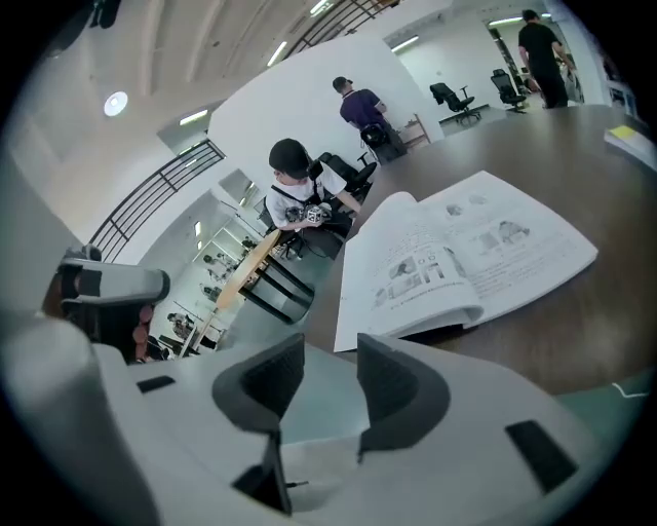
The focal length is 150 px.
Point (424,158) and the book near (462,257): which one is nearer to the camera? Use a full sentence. For point (424,158) versus the book near (462,257), closer to the camera is the book near (462,257).
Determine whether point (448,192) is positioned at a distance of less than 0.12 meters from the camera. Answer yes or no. no
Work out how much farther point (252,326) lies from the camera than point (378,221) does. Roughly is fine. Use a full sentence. Seen from the camera, point (252,326) lies further off than point (378,221) by about 2.06 meters.
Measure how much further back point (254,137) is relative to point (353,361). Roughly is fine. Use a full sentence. Compared with point (353,361), point (254,137) is farther from the lens by 2.39 meters.
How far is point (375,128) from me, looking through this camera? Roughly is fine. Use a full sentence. From where the picture was taken, point (375,128) is about 1.32 meters away.
